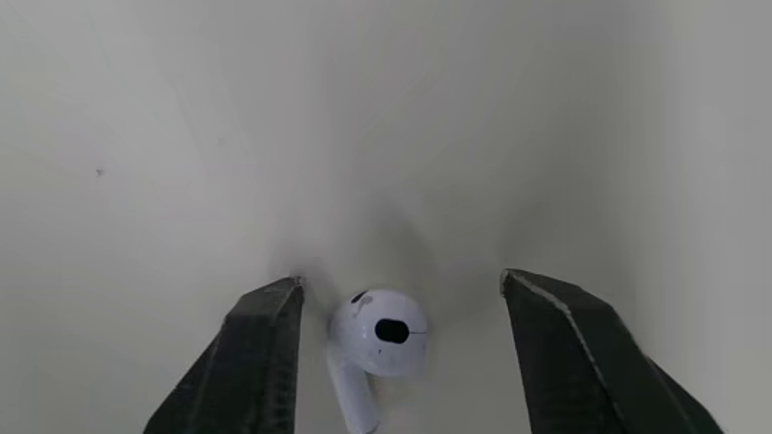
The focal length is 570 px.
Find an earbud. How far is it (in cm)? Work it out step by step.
Pixel: (378, 331)
Edges: (326, 358), (421, 368)
Span in pixels = √((421 - 326)² + (368 - 358)²) = 96 px
Real span ≈ 1.8 cm
Distance from the camera = focal length · real span / span in pixels = 570 · 1.8 / 96 = 10.7 cm
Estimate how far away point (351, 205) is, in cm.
10.1
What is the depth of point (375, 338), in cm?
10.3
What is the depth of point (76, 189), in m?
0.097
